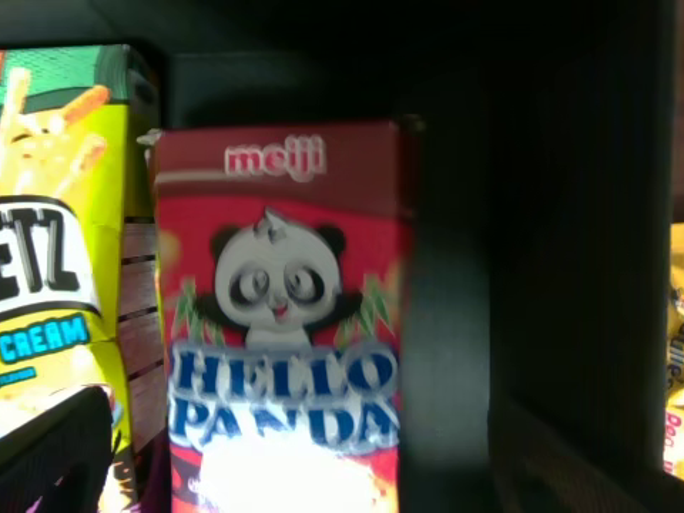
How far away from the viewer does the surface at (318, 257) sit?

The estimated depth of the surface at (318, 257) from the camera is 11.1 cm.

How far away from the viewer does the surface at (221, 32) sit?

The estimated depth of the surface at (221, 32) from the camera is 13.1 cm.

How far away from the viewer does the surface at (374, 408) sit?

The estimated depth of the surface at (374, 408) from the camera is 11.3 cm.

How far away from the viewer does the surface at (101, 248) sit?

The estimated depth of the surface at (101, 248) from the camera is 12.1 cm.

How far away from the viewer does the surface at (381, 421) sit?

The estimated depth of the surface at (381, 421) from the camera is 11.3 cm.

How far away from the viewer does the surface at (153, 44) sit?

The estimated depth of the surface at (153, 44) from the camera is 13.4 cm.

